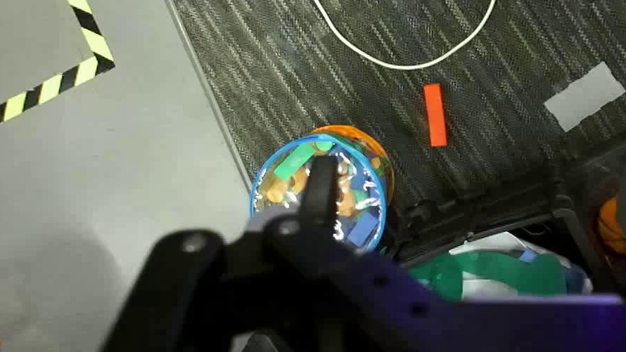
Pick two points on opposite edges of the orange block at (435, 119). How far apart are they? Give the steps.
Real span ≈ 6.4 cm
Edges: (431, 84), (439, 146)
Span in the image = sqrt((439 - 431)^2 + (146 - 84)^2) = 63 px
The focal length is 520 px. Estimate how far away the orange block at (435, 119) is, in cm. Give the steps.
Depth = focal length * real span / span in the image = 520 * 6.4 / 63 = 52.8 cm
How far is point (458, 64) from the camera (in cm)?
52.5
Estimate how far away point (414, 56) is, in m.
0.529
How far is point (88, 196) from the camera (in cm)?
61.4
